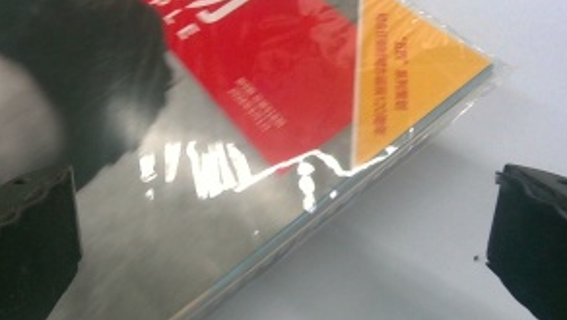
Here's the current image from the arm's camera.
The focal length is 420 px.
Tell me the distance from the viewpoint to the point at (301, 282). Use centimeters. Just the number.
13.5
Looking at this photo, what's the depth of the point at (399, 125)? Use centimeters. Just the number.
11.8
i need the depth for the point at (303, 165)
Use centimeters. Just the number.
11.5
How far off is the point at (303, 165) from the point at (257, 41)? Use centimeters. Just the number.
4.6
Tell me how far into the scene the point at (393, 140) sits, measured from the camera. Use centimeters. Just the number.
11.7
